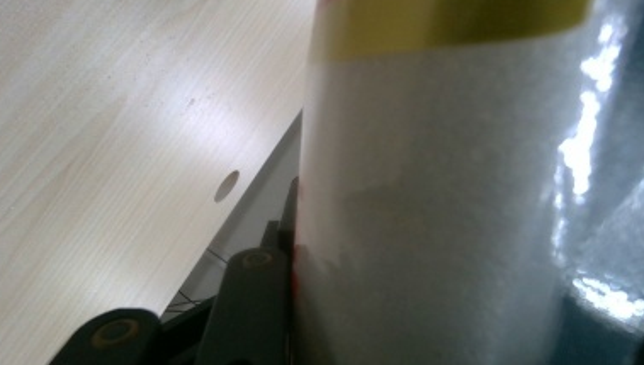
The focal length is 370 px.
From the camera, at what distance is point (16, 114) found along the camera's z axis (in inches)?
7.13

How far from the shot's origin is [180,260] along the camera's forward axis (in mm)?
488

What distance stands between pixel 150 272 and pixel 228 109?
21.0 centimetres

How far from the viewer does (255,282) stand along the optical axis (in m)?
0.071

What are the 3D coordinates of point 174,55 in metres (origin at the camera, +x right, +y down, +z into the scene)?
(-0.103, -0.089, 0.259)

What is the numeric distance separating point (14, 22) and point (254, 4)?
18.6 cm

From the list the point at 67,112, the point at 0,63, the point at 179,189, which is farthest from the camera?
the point at 179,189

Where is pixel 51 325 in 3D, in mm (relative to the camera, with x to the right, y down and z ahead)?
(-226, 119, 317)

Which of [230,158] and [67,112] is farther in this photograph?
[230,158]

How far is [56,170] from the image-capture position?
0.736 ft

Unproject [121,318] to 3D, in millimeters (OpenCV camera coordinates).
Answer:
(-34, 23, 65)

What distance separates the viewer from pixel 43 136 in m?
0.202

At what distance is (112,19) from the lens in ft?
0.653

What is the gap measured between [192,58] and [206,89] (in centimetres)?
4.1

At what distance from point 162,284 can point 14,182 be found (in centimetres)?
30.6

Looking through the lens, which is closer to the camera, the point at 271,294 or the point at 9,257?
the point at 271,294

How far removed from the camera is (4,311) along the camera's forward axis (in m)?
0.255

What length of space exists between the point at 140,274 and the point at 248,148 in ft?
0.622

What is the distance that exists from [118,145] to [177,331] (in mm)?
229

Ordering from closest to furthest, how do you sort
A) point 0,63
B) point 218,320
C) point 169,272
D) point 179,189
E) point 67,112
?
point 218,320 → point 0,63 → point 67,112 → point 179,189 → point 169,272

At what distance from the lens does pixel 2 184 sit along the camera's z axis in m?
0.196

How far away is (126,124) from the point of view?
0.255 metres

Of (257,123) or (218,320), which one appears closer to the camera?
(218,320)
